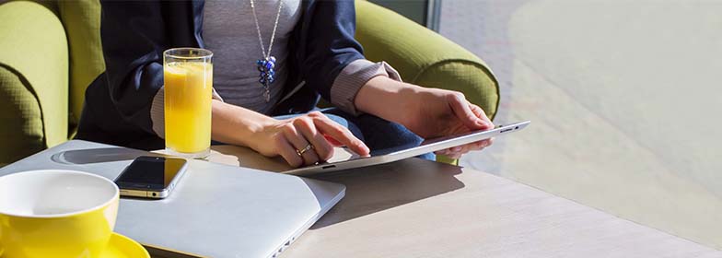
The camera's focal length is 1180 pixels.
What's the additional depth of the blue pendant at 266,75 compared with the tablet at 409,150 (meters)?

About 0.35 metres.

Work out whether the rolled-up sleeve at 357,81 or the glass of orange juice at 188,101 is the more distant one.

That's the rolled-up sleeve.

For this image, determine the depth of the black smartphone at 151,177. Measure in meters.

Somewhere near 1.16 metres.

Estimate how far from the lens pixel 356,197 is. Measure in meters.

Looks like 1.23 metres.

Compute the norm of the vector from the rolled-up sleeve at 357,81 to the tablet at 409,150. Measure in meters.

About 0.32 metres.

For the log: distance between the blue pendant at 266,75 and pixel 356,197 (meters)?

That's roughly 0.40 metres.

